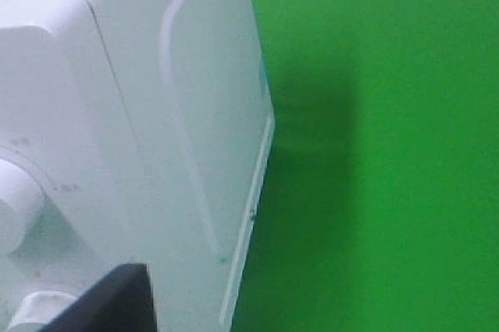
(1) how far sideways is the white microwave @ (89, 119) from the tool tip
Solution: 8.2 cm left
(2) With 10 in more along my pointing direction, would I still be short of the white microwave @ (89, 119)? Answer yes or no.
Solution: No
